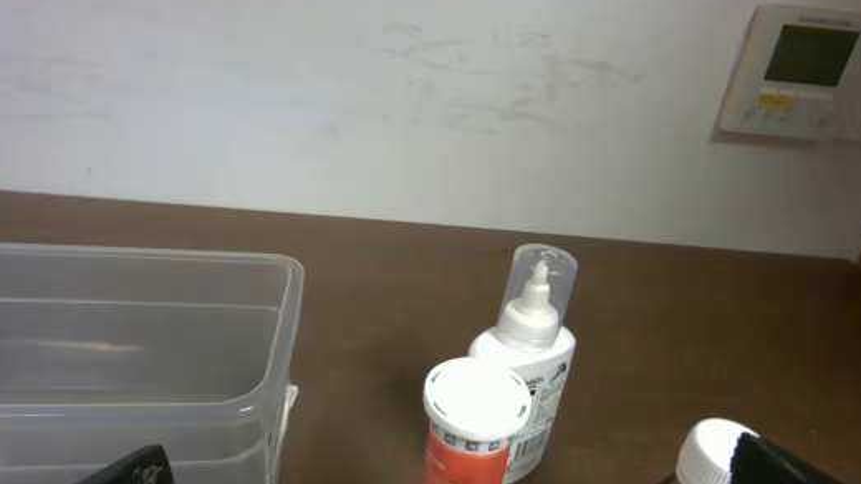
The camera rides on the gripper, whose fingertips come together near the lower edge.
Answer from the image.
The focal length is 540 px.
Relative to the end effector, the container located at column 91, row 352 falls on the left.
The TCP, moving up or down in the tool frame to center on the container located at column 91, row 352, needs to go 104 millimetres down.
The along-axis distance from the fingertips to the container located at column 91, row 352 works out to 202 millimetres.
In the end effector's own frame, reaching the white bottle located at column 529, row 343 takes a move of 47 millimetres to the right, 66 millimetres down and 153 millimetres forward.
